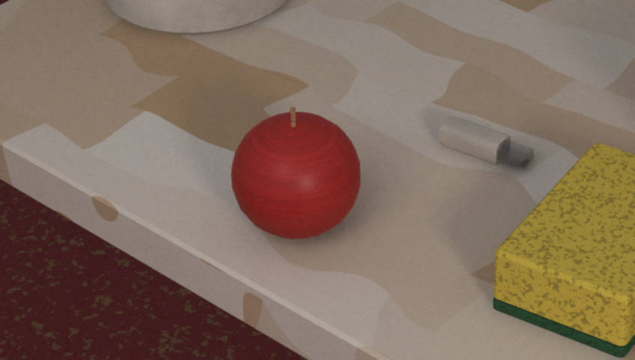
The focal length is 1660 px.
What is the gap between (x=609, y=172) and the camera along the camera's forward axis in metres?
0.808

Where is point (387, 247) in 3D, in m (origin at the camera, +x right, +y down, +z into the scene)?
(0.035, 0.034, 0.823)

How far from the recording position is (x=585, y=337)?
75.6 centimetres

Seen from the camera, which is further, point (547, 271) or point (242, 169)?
point (242, 169)

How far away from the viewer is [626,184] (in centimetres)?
79.9

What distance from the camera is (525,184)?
2.829 feet

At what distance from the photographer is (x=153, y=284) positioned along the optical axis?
2.030 metres

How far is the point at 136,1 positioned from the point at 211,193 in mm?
177

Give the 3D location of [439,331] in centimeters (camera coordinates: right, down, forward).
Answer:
(5.7, 7.0, 77.1)

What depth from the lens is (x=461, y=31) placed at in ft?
3.246

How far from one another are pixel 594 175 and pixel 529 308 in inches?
3.20

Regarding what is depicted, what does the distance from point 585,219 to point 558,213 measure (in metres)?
0.013

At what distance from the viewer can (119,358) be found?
1.923 meters

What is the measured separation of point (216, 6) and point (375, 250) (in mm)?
230

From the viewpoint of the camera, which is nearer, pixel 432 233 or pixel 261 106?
pixel 432 233

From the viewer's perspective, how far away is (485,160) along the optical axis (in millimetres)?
876

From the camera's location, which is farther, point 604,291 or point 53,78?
point 53,78
